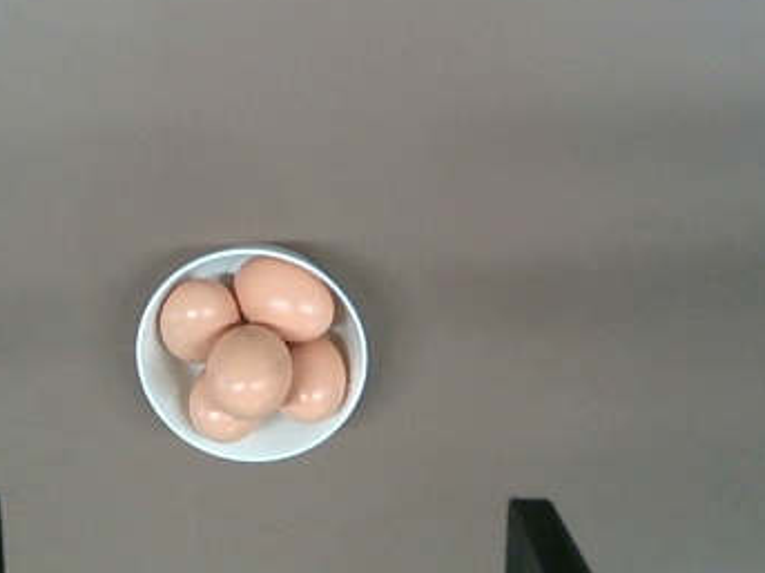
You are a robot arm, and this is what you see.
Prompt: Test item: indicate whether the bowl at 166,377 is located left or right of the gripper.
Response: With the gripper as reference, the bowl sits to the left.

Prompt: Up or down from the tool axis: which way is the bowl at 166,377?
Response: In the gripper's own frame, pointing straight at the bowl at 166,377 requires the gripper to move down.

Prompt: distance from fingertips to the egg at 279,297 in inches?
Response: Measured from the fingertips, the egg at 279,297 is 11 inches away.

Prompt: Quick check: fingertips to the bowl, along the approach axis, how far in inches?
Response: The approach depth from the fingertips to the bowl is about 12 inches.

